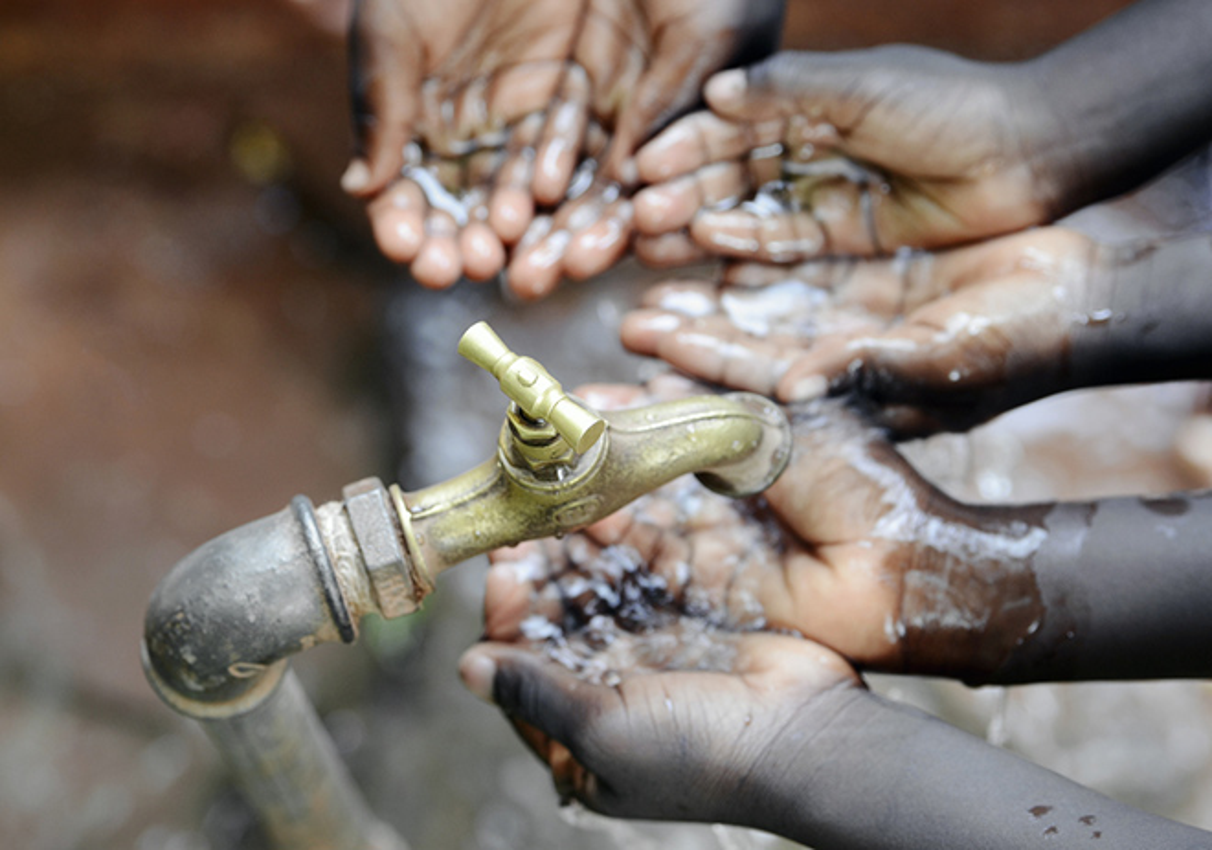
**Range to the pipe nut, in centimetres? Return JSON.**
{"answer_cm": 27.6}

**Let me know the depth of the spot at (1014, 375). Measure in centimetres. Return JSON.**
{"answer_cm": 35.1}

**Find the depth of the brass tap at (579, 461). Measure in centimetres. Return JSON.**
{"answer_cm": 27.8}

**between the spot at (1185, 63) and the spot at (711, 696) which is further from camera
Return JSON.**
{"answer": "spot at (1185, 63)"}

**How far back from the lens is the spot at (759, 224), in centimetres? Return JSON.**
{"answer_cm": 39.3}

